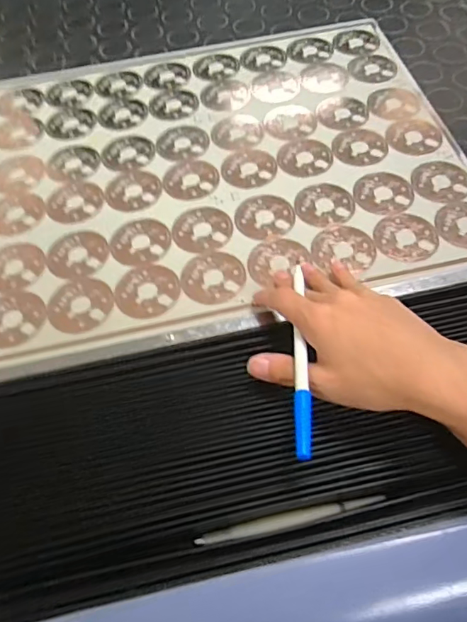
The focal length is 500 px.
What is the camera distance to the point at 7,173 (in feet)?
1.80

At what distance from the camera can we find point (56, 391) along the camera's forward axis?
39.7cm

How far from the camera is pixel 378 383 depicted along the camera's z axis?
323 mm

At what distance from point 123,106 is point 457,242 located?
0.40 metres

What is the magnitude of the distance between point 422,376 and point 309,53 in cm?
48.4

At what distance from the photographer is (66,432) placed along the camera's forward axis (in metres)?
0.38

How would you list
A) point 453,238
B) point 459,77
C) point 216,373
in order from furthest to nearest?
point 459,77
point 453,238
point 216,373

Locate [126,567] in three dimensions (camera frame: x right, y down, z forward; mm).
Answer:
(-74, 177, 341)

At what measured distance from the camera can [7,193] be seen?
53.3cm

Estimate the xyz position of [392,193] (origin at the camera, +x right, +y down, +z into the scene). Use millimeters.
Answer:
(157, -115, 492)

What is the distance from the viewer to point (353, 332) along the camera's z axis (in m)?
0.33

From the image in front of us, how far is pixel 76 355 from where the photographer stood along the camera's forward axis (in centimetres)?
41.8

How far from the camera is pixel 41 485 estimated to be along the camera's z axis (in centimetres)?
36.3

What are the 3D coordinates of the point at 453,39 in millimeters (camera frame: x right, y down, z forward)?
(269, -331, 619)

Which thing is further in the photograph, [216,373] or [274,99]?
[274,99]

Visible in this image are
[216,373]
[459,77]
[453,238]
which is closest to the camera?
[216,373]

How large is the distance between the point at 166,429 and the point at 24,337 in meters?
0.15

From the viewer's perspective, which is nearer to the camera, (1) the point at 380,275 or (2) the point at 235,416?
(2) the point at 235,416

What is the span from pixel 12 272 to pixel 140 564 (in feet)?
0.94

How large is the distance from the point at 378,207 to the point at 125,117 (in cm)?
30.8

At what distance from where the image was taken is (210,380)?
40.2 centimetres

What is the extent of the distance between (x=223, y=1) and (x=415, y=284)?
0.53m

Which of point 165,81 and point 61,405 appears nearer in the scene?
point 61,405
